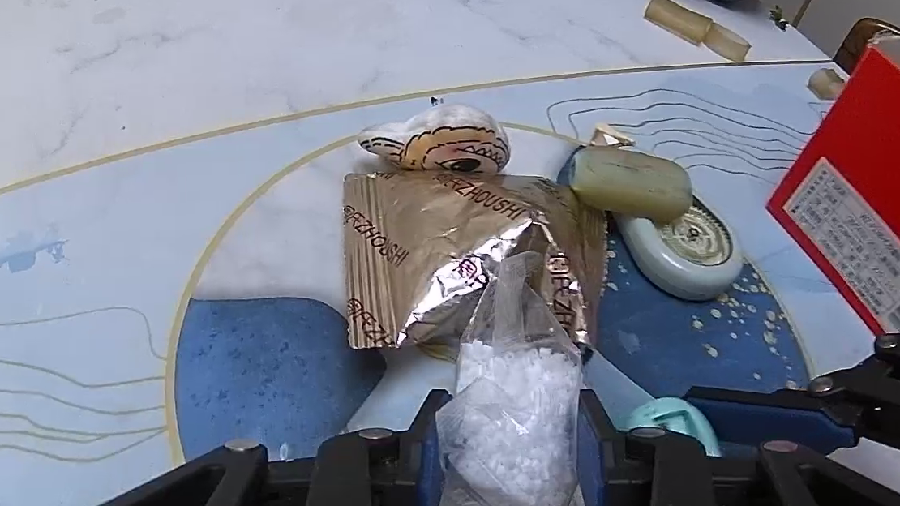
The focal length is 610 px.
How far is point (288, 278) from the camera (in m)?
0.21
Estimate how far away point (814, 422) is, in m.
0.15
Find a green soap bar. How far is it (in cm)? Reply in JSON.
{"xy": [632, 180], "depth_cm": 24.0}
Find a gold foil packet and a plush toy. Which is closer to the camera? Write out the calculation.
Gold foil packet: pixel (453, 255), depth ≈ 18.7 cm
Plush toy: pixel (441, 138), depth ≈ 21.6 cm
Compare the depths: 18.7 < 21.6
Closer to the camera: gold foil packet
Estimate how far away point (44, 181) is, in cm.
19.9
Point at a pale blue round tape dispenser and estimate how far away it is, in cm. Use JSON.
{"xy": [688, 247], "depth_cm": 24.8}
